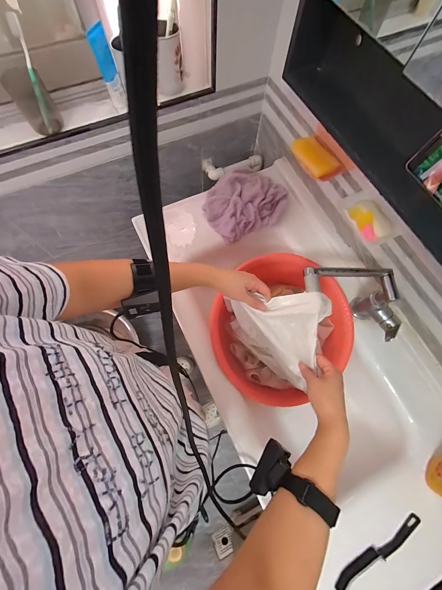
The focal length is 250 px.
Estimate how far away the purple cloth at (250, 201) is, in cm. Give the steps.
Edge pixels: (207, 222), (284, 188)
Real span: about 24.8 cm
Span in the image = sqrt((284 - 207)^2 + (222 - 188)^2) = 84 px
Distance = focal length * real span / span in the image = 250 * 24.8 / 84 = 73.8 cm
